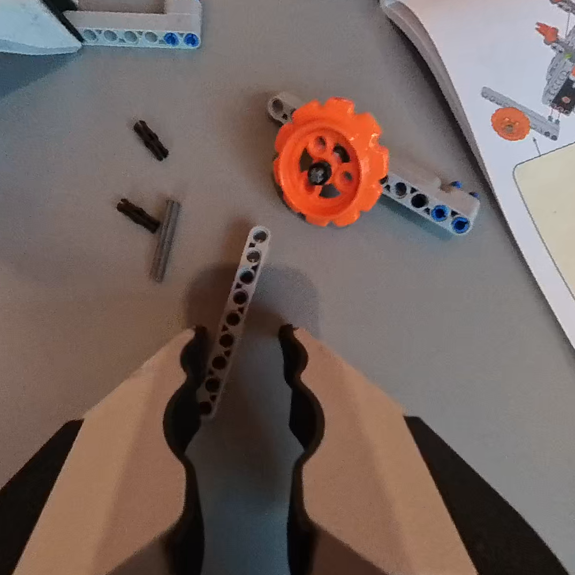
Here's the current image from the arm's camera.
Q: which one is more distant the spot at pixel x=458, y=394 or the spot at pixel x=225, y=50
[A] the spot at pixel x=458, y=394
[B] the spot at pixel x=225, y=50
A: B
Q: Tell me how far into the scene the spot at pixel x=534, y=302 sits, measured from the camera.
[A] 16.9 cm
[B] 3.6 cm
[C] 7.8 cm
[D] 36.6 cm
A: A
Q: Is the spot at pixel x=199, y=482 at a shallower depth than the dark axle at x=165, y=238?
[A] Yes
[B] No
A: A
